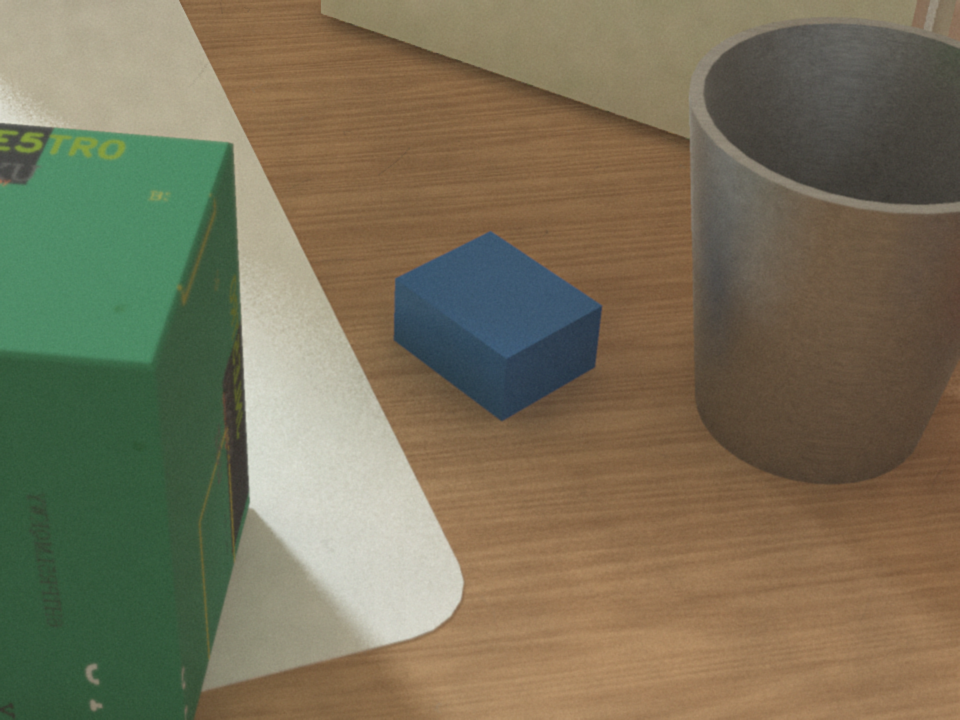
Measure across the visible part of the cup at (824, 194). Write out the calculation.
Real size ~ 10.7 cm
Endpoints: (824, 17), (824, 483)
Size in pixels = 483 - 17 = 466 px
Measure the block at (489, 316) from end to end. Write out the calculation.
Real size ~ 4.7 cm
Endpoints: (421, 265), (573, 379)
Size in pixels = sqrt((573 - 421)**2 + (379 - 265)**2) = 190 px
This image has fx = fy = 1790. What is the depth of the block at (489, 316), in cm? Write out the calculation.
Distance from the camera = focal length * real size / size in pixels = 1790 * 4.7 / 190 = 44.3 cm
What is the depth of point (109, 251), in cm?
31.1
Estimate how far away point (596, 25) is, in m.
0.52
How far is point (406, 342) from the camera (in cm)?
44.5
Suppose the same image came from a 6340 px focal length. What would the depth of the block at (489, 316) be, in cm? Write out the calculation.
Distance from the camera = focal length * real size / size in pixels = 6340 * 4.7 / 190 = 156.8 cm
